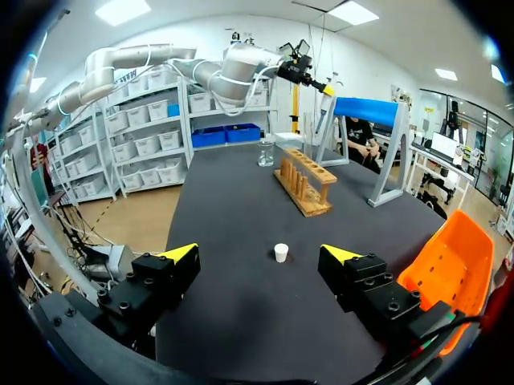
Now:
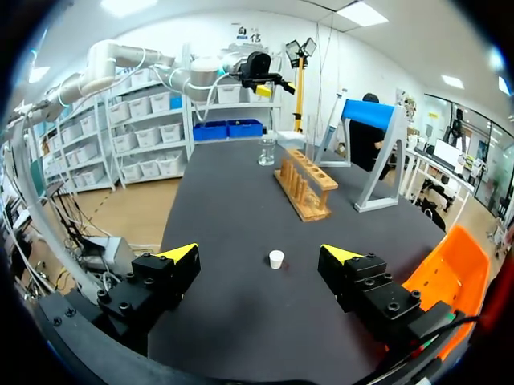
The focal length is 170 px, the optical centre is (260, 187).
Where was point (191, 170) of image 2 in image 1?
[192, 175]
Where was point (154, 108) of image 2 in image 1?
[152, 116]
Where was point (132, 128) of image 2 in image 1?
[131, 137]
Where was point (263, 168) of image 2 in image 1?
[262, 169]
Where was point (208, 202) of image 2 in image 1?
[210, 203]
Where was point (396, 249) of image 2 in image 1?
[399, 239]
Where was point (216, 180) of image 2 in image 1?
[217, 182]
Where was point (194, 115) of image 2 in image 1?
[192, 121]
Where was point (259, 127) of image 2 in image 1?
[257, 131]
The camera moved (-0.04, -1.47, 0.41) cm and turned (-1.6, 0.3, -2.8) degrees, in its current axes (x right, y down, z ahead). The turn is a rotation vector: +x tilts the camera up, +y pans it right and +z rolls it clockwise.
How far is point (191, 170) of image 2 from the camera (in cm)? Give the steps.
Same point in image 1: (192, 175)
Lens distortion: small
With the camera's turn undone = (192, 175) rotated by (1.6, -0.3, 2.8) degrees = (192, 167)
Disparity in y = 167 - 170 = -3 px, too small to triangulate
Estimated depth: about 57.7 cm
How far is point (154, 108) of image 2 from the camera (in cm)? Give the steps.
Same point in image 1: (152, 116)
Lens distortion: too large to triangulate
Estimated depth: about 162.2 cm
